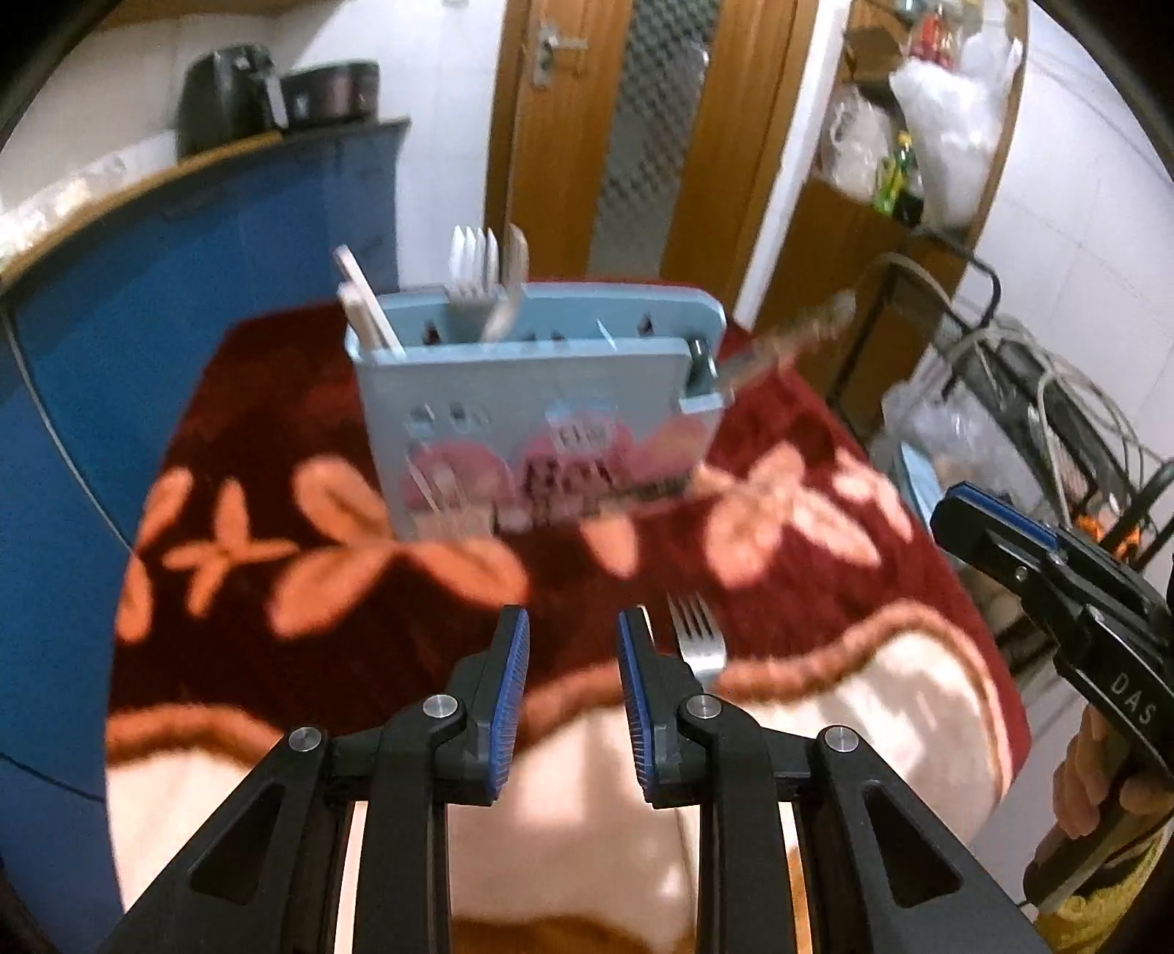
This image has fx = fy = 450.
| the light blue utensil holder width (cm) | 13 |
